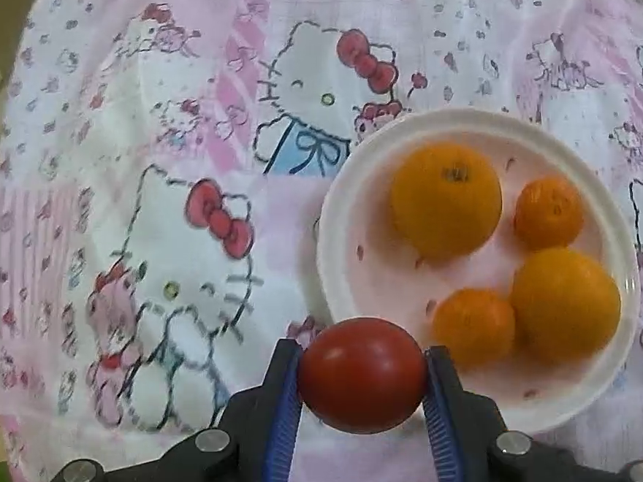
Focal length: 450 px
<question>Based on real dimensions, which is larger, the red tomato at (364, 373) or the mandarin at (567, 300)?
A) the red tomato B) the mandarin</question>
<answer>B) the mandarin</answer>
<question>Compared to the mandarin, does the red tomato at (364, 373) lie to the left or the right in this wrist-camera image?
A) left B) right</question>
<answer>A) left</answer>
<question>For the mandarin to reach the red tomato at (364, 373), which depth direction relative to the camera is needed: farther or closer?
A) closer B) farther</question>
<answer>A) closer</answer>
